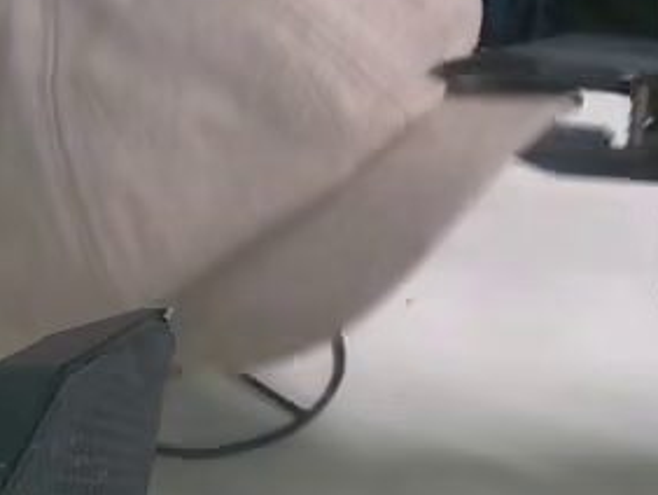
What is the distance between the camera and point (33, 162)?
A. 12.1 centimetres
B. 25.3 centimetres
B

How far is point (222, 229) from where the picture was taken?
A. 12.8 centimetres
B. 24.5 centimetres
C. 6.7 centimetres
B

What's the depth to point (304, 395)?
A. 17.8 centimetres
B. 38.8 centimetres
B

